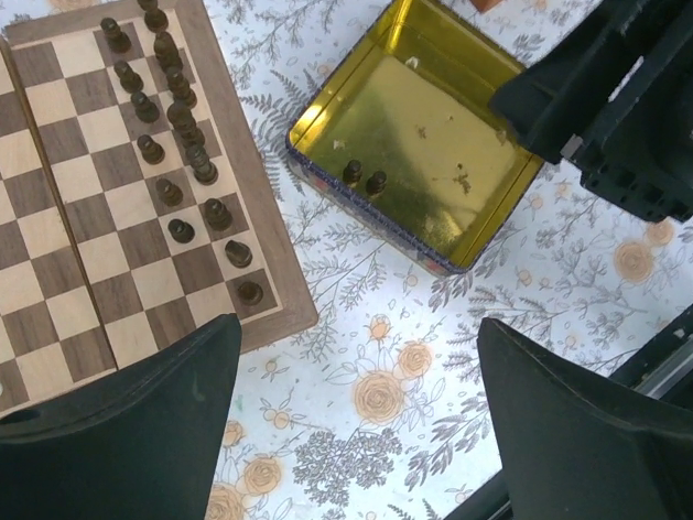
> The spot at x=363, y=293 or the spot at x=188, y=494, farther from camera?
spot at x=363, y=293
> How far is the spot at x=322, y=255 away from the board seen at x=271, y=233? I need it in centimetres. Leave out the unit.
4.8
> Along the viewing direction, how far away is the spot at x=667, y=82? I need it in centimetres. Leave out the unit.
16.2
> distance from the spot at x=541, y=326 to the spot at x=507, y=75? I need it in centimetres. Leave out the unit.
21.0
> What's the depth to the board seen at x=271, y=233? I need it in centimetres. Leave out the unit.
36.1
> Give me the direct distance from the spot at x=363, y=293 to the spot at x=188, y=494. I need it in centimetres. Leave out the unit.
28.6
